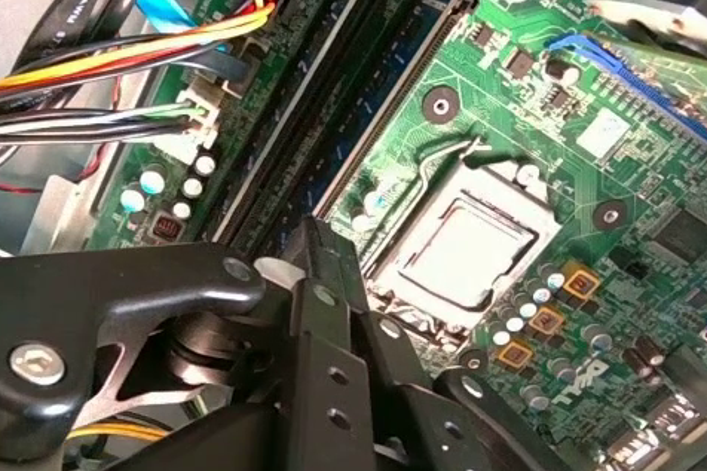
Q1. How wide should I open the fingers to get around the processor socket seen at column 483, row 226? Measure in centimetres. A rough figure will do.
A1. I'd put it at 5 cm.

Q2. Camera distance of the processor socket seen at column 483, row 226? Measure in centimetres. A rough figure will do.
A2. I'd say 20 cm.

